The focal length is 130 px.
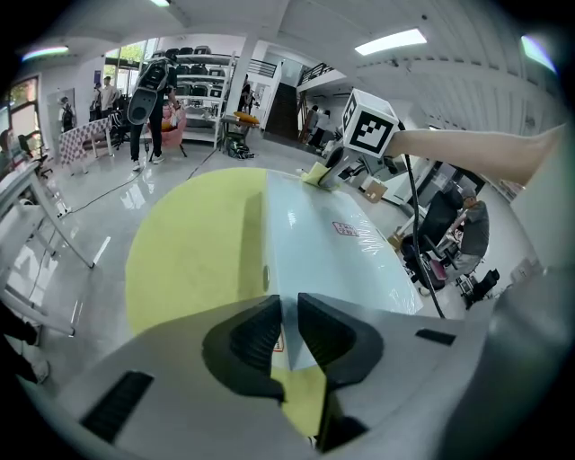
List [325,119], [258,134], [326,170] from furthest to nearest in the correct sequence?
[325,119] > [258,134] > [326,170]

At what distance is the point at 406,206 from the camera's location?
385.1 cm

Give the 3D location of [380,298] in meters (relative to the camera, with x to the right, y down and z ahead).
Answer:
(0.106, 0.079, 0.127)

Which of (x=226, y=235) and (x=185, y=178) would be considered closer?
(x=226, y=235)

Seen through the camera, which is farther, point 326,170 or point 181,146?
point 181,146

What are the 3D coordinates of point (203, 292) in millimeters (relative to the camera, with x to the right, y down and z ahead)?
(-94, 71, 131)

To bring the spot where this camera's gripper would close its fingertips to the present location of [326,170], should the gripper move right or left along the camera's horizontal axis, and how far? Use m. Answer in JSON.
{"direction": "right", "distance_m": 0.078}

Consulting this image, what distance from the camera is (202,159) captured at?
188.2 cm

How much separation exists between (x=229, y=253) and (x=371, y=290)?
18.4cm

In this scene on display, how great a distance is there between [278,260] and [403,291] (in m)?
0.17

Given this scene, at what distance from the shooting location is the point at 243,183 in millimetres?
314

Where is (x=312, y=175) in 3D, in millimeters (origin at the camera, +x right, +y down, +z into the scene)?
(56, -121, 289)

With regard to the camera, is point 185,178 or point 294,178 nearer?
point 294,178

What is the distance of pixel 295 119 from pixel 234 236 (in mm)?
6599

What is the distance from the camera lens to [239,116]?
2.17 m

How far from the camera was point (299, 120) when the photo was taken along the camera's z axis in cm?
489.1

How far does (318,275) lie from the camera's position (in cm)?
12.5

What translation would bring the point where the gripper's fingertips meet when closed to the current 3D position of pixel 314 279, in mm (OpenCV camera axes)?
(18, -6, 12)

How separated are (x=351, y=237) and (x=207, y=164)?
2.31 metres

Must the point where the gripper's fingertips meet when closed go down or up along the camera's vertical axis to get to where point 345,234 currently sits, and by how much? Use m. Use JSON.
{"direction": "up", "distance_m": 0.047}

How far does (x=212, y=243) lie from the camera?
0.18 metres

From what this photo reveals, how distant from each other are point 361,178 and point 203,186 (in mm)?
3920

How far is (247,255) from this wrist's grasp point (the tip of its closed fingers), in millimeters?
101

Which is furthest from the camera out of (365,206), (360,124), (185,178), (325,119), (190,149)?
(325,119)

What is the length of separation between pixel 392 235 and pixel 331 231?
2.09 m

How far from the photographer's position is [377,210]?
2.83 meters

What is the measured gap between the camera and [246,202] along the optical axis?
0.875 feet
